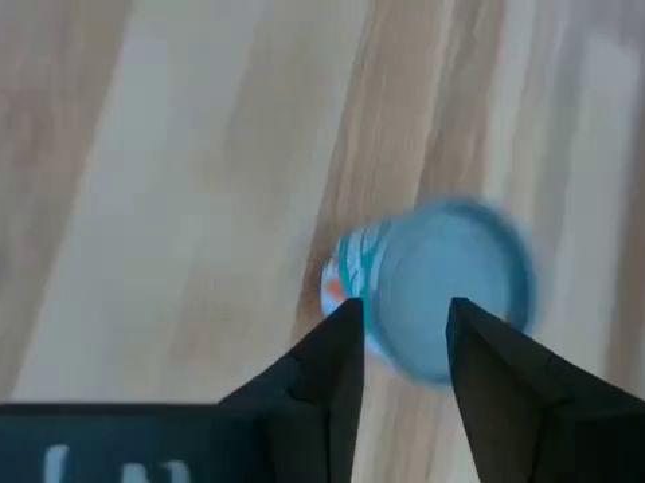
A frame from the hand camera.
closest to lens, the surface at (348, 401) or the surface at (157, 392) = surface at (348, 401)
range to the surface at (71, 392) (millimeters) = 132
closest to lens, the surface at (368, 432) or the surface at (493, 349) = surface at (493, 349)
